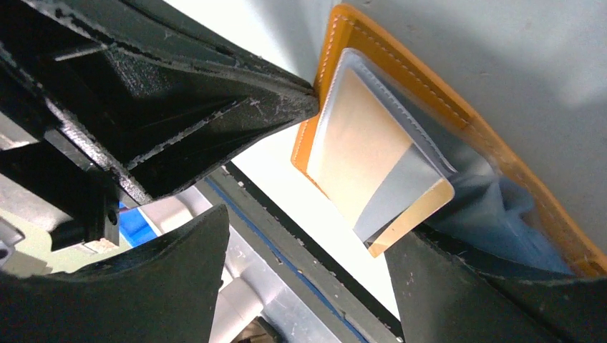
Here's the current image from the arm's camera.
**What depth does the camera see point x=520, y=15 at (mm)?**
73

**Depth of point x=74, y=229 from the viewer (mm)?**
97

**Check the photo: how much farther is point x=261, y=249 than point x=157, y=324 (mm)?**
264

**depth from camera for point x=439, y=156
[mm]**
90

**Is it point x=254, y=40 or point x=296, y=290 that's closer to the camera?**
point x=254, y=40

